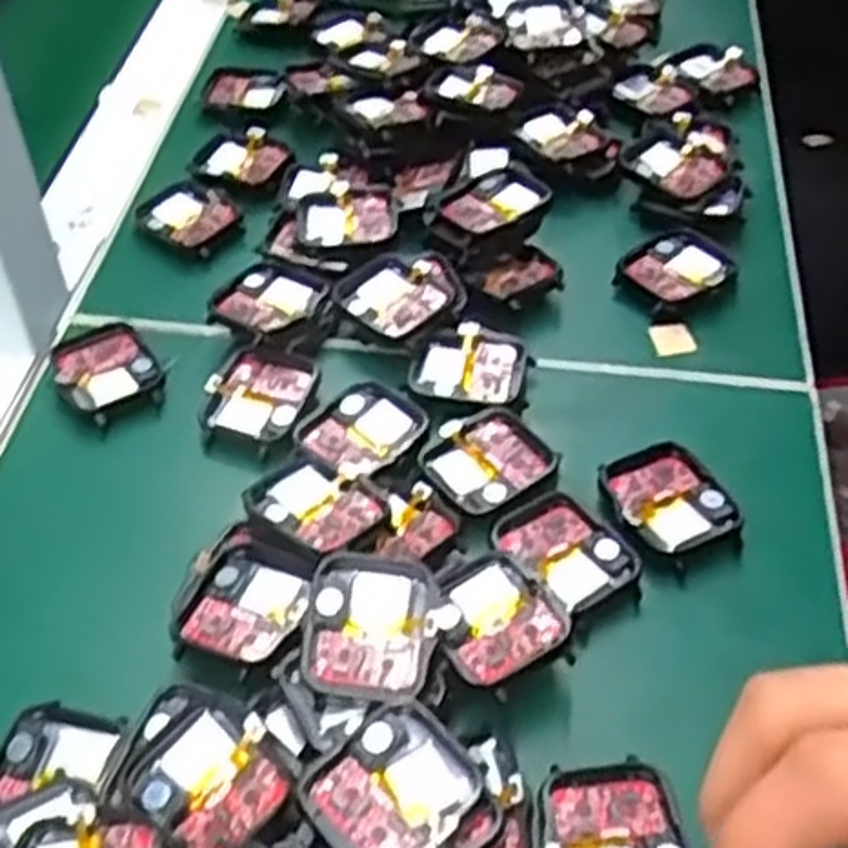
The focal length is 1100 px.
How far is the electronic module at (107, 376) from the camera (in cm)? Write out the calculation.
Edges: (59, 396), (153, 353)
Physical size: about 4.0 cm
Apparent size = sqrt((153 - 59)^2 + (396 - 353)^2) = 103 px
Depth = focal length * physical size / apparent size = 1100 * 4.0 / 103 = 42.7 cm
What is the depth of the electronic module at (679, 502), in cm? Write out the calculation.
Edges: (600, 470), (740, 538)
Physical size: about 5.3 cm
Apparent size = sqrt((740 - 600)^2 + (538 - 470)^2) = 156 px
Depth = focal length * physical size / apparent size = 1100 * 5.3 / 156 = 37.4 cm
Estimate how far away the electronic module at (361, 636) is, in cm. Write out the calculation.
Edges: (369, 556), (369, 701)
Physical size: about 4.3 cm
Apparent size = 701 - 556 = 145 px
Depth = focal length * physical size / apparent size = 1100 * 4.3 / 145 = 32.6 cm
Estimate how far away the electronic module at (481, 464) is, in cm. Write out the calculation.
Edges: (448, 421), (526, 499)
Physical size: about 3.9 cm
Apparent size = sqrt((526 - 448)^2 + (499 - 421)^2) = 110 px
Depth = focal length * physical size / apparent size = 1100 * 3.9 / 110 = 39.0 cm
